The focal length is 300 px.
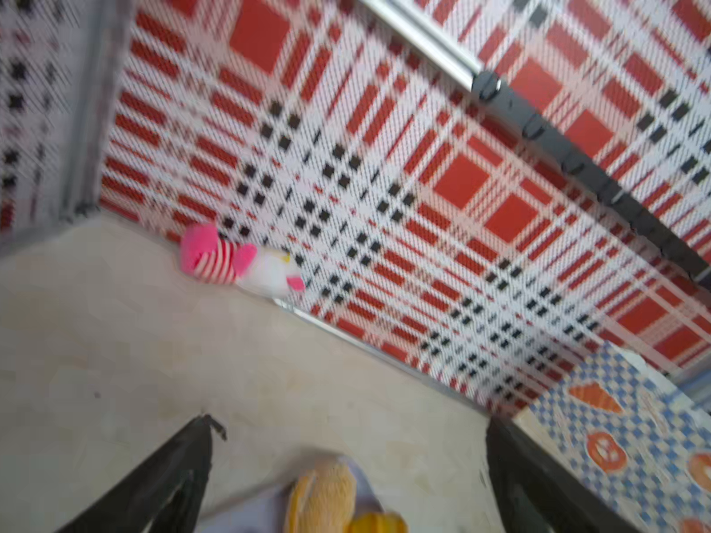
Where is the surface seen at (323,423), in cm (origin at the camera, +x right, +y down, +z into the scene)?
(-4.5, 20.3, 41.6)

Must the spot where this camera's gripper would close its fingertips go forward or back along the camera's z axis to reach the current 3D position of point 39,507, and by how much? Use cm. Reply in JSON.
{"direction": "forward", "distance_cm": 12.6}

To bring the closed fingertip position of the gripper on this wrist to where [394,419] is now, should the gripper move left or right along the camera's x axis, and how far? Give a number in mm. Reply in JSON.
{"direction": "right", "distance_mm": 67}

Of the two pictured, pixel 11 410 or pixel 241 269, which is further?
pixel 241 269

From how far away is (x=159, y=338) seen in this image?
0.369 m

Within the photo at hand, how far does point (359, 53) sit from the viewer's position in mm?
412

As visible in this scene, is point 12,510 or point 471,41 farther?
point 471,41

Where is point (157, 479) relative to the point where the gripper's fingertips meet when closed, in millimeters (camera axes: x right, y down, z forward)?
(-45, -2, -23)

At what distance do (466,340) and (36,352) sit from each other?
0.678m

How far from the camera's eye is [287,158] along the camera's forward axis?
1.580 ft

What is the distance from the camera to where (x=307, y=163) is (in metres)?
0.485

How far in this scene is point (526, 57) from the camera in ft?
1.363

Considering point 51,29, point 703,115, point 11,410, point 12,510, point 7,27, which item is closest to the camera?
point 12,510

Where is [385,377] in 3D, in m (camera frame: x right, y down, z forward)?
(0.056, 0.194, 0.567)

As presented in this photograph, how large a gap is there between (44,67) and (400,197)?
49.3 centimetres

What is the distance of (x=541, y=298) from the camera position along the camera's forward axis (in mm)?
609

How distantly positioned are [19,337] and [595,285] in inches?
33.50

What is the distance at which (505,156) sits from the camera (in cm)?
47.9

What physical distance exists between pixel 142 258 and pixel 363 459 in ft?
1.382

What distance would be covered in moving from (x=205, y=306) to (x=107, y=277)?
12.5cm

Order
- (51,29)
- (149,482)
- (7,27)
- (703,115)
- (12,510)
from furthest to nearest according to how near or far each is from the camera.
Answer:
(703,115)
(51,29)
(7,27)
(12,510)
(149,482)

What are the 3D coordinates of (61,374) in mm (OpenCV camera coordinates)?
(-287, 98, 286)

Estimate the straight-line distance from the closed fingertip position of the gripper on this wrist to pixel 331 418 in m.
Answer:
0.370

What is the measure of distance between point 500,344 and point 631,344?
0.267 meters

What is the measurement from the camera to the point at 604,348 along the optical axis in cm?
50.8

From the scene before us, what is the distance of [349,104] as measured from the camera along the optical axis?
444 millimetres

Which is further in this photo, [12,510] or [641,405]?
[641,405]
